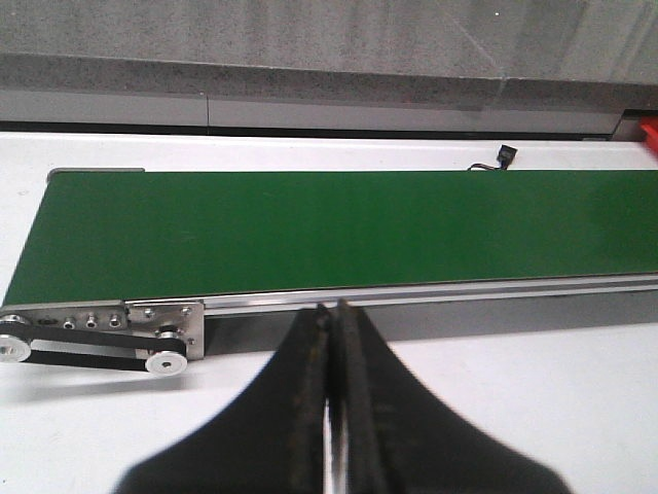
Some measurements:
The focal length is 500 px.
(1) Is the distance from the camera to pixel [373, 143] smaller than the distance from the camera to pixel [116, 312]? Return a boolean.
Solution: False
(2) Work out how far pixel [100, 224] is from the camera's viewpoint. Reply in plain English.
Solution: Pixel [100, 224] has a depth from the camera of 39.8 centimetres.
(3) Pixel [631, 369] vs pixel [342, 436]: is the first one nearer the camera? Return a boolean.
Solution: False
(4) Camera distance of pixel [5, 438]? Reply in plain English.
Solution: In this image, the depth of pixel [5, 438] is roughly 33.4 centimetres.
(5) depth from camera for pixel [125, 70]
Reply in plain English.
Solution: Pixel [125, 70] sits 56.6 centimetres from the camera.
